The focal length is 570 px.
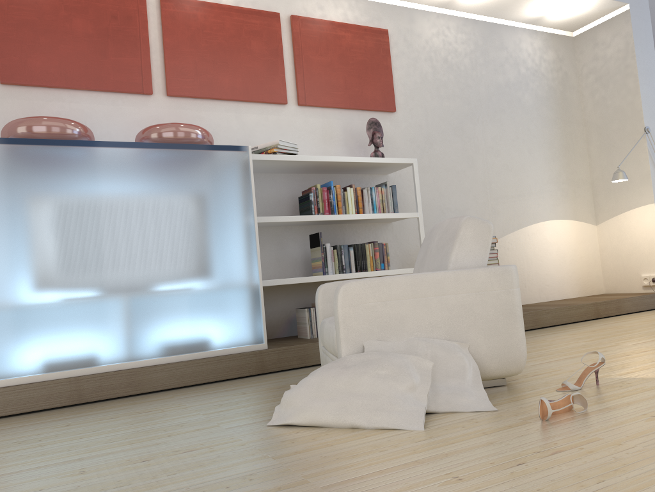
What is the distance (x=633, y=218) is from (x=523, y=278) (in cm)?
142

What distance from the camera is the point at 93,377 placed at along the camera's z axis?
3.30m

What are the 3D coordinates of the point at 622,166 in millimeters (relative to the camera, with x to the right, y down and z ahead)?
(3225, -872, 6210)

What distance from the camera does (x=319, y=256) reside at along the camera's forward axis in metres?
4.44

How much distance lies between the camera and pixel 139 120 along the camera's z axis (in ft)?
14.0

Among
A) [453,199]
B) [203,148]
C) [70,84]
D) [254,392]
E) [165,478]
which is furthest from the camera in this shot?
[453,199]

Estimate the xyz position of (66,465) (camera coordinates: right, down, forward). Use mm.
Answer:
(-944, 793, 2054)

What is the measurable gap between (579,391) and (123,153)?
9.39 ft

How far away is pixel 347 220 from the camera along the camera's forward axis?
449cm

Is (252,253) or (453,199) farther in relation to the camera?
(453,199)

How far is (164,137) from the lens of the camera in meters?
3.76

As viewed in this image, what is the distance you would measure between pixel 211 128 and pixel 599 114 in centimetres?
447

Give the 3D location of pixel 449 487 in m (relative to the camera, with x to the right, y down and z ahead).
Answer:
(0.33, 0.64, 1.52)

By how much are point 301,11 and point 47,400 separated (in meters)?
3.70

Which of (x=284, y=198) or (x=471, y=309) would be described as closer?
(x=471, y=309)

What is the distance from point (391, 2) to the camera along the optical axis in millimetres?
5470

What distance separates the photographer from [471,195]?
570 cm

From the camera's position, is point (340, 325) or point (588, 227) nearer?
point (340, 325)

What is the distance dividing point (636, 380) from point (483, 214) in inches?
129

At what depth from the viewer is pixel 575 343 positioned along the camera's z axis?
395 centimetres

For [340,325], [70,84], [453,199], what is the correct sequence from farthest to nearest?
[453,199] > [70,84] > [340,325]

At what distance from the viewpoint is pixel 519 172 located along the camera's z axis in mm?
6044

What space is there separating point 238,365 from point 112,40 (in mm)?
2553
